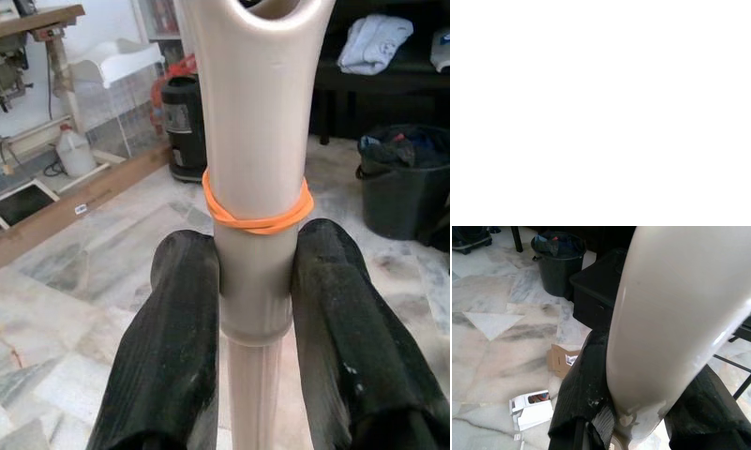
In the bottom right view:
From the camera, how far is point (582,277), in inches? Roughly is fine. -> about 34 in
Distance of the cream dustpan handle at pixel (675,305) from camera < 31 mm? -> no
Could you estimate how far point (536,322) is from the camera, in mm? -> about 984 mm
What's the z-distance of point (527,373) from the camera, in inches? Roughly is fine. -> about 32 in
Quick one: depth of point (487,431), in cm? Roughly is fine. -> about 67 cm
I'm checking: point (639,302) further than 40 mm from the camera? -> yes
